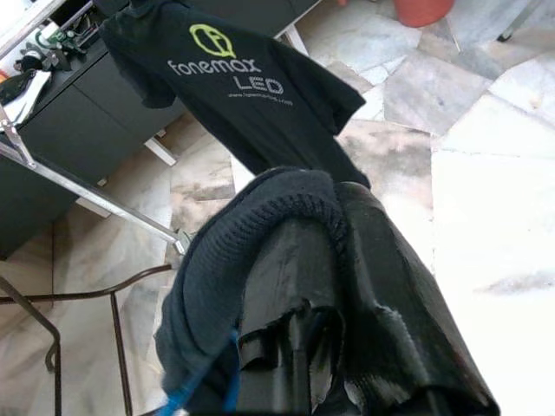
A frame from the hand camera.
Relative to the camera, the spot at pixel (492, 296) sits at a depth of 795 millimetres.
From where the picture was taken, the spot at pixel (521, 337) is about 741 millimetres away.
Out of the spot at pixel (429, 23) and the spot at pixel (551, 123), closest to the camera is the spot at pixel (551, 123).
